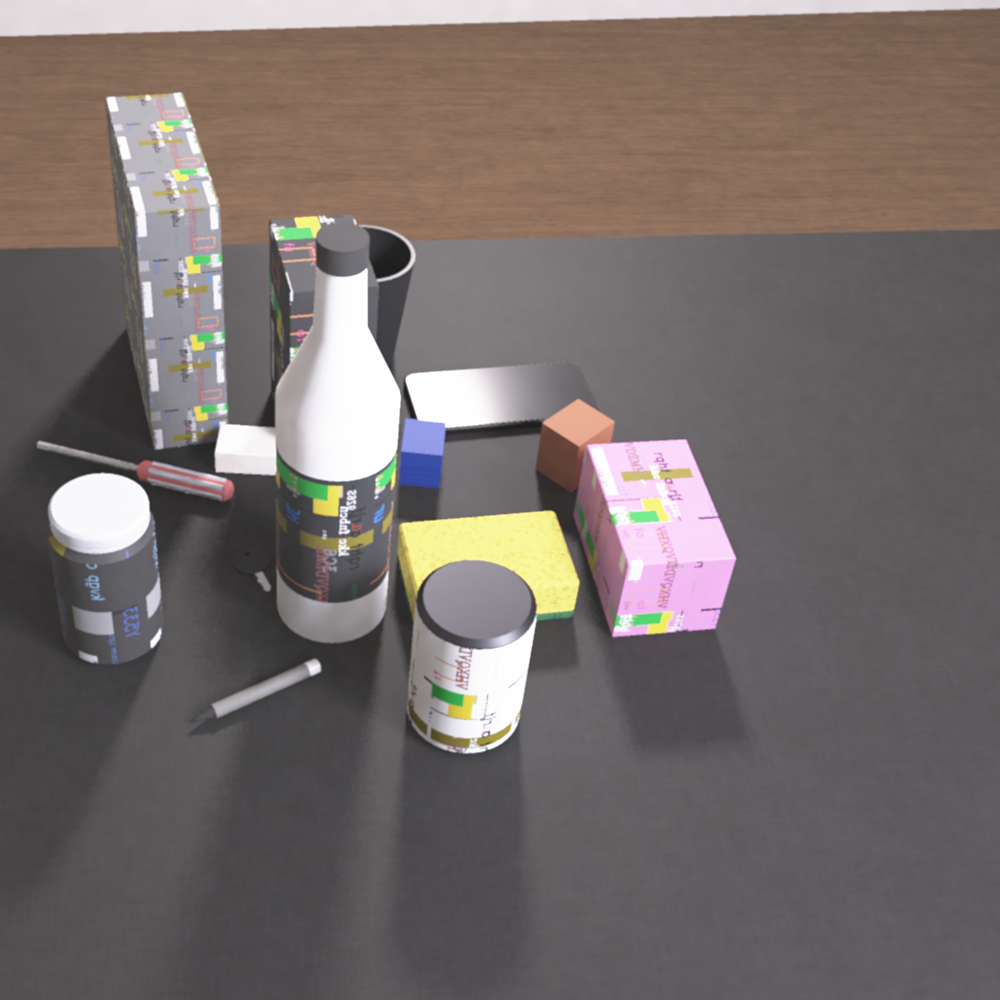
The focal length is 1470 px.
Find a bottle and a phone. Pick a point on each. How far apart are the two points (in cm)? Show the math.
Bottle: pixel (335, 456), depth: about 88.4 cm
Phone: pixel (496, 396), depth: about 119.8 cm
Gap across the image: about 11.2 cm
Depth gap = 119.8 - 88.4 = 31.4 cm
Distance = sqrt(gap across the image^2 + depth gap^2) = sqrt(11.2^2 + 31.4^2) = 33.3 cm
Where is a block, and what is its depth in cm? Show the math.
Pixel: (246, 450)
Edge pixels: (244, 472), (247, 426)
Apparent size = sqrt((247 - 244)^2 + (472 - 426)^2) = 46 px
Actual size: about 3.6 cm
Distance = focal length * actual size / apparent size = 1470 * 3.6 / 46 = 115.0 cm
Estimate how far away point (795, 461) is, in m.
1.19
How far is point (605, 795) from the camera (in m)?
0.93
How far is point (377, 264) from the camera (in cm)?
121.7
